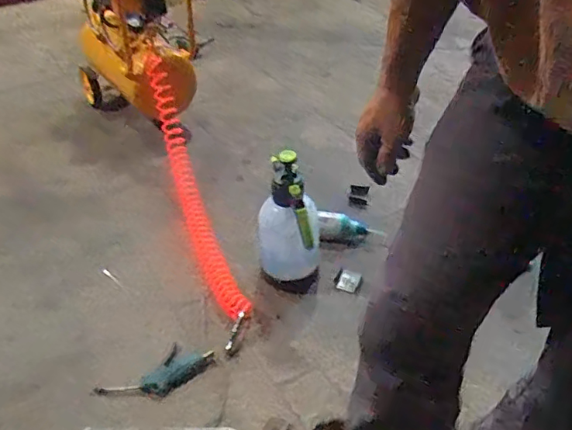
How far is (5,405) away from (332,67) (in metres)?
1.849

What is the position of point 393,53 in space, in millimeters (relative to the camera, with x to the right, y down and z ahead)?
(120, -179, 594)

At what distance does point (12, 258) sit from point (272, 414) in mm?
917

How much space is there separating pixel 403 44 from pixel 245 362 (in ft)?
2.433

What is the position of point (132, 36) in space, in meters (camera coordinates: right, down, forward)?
(-0.457, -0.533, 1.591)

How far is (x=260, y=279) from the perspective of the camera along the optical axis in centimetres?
127.7

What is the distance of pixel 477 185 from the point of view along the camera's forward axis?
52.4 cm

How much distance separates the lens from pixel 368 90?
2268 mm

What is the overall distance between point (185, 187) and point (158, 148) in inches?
14.23

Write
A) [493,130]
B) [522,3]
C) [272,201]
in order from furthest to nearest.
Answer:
[272,201] → [493,130] → [522,3]

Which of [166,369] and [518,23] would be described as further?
[166,369]

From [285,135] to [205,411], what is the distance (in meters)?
1.301

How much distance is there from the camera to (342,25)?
2.489 m

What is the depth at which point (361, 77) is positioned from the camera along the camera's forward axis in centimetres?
233.7

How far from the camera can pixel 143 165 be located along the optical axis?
69.33 inches

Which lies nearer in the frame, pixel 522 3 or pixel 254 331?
pixel 522 3

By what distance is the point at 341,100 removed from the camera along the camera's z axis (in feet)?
7.372

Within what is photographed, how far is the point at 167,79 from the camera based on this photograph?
1589 millimetres

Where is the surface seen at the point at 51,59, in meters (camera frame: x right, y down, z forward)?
(-1.013, -0.672, 2.303)

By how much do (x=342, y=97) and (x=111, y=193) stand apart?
105.6 centimetres

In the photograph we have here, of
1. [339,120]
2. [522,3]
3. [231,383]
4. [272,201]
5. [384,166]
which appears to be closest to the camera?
[522,3]

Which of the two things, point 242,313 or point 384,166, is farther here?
point 242,313

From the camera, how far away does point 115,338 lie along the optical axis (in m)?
1.201
